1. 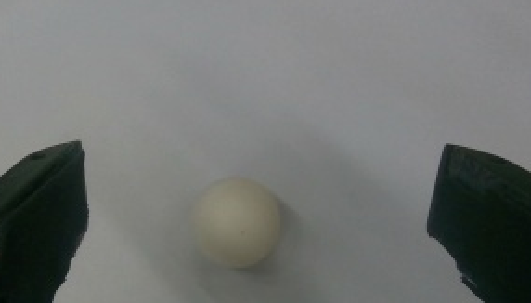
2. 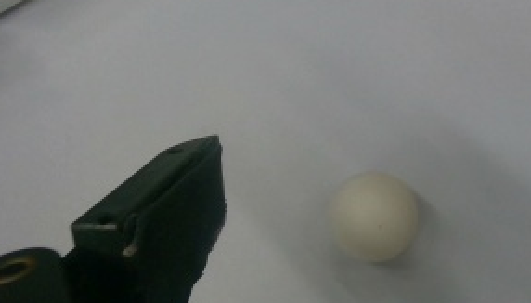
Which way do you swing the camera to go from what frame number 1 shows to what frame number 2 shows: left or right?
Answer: left
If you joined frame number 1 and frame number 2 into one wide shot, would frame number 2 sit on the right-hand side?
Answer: no
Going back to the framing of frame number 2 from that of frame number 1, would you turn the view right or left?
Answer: left
